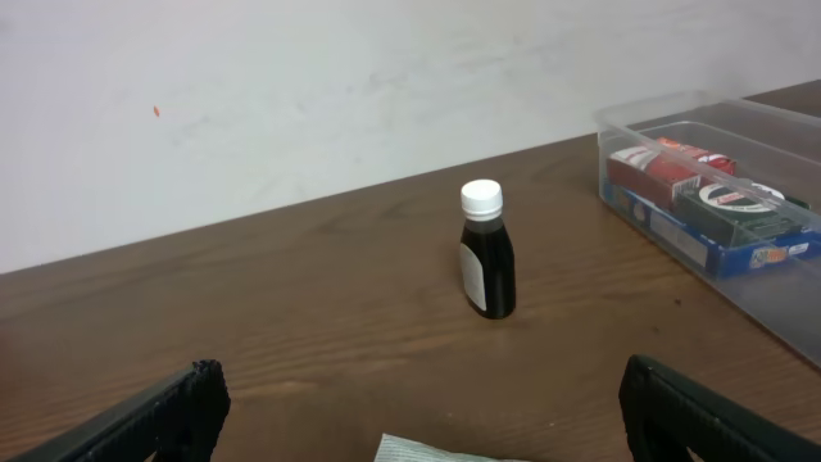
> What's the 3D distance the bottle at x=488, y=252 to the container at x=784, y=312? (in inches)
7.8 inches
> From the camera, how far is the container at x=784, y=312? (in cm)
27.3 centimeters
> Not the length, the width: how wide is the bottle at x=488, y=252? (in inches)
1.6 inches
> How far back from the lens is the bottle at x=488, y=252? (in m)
0.313 meters
